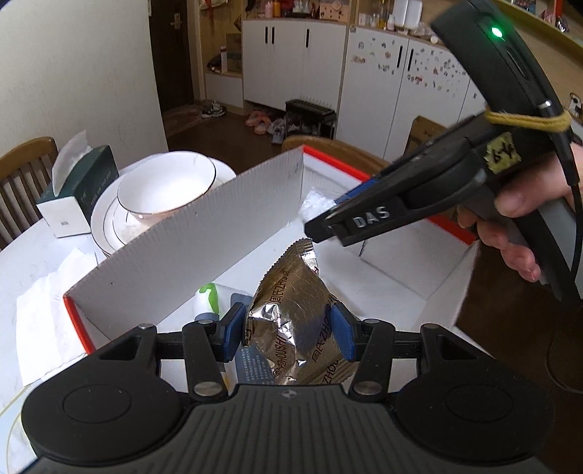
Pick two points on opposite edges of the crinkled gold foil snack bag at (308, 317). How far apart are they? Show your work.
Actual span ≈ 4.8 cm
Endpoints: (257, 347), (338, 300)
Apparent span = sqrt((338 - 257)^2 + (347 - 300)^2) = 94 px
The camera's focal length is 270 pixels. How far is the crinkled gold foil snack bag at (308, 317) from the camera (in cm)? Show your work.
Depth = focal length * actual span / apparent span = 270 * 4.8 / 94 = 13.8 cm
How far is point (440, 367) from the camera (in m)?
0.062
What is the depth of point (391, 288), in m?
0.294
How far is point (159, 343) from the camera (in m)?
0.087
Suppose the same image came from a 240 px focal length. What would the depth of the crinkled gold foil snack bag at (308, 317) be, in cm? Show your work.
Depth = focal length * actual span / apparent span = 240 * 4.8 / 94 = 12.3 cm
